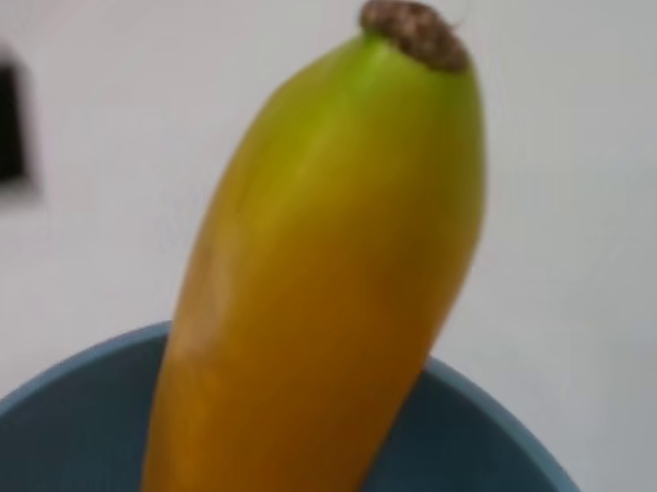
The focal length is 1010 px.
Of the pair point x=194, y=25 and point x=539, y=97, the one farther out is point x=194, y=25.
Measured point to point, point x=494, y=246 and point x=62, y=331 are 0.16m apart.
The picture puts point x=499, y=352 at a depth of 0.33m.
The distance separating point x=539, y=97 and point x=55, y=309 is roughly 0.20m.
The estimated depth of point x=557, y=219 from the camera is 0.36m.
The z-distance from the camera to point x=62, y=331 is 0.38m.
